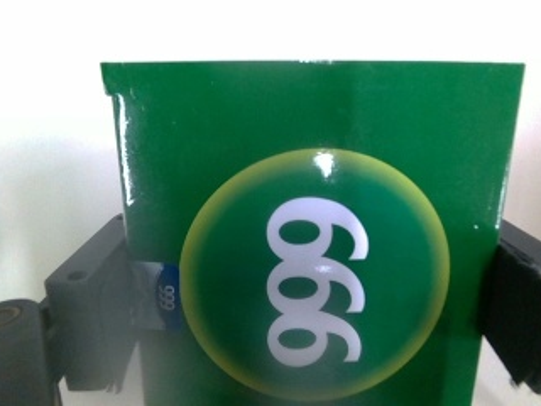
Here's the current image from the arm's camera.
Measured from the camera, is pixel (198, 90) farther than pixel (68, 202)? -> No
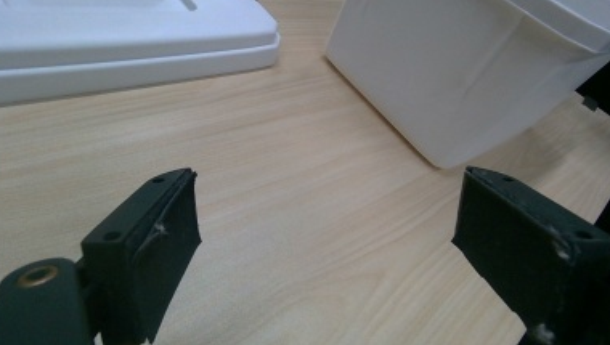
Measured from the camera, is pixel (429, 100) farther than pixel (347, 299)? -> Yes
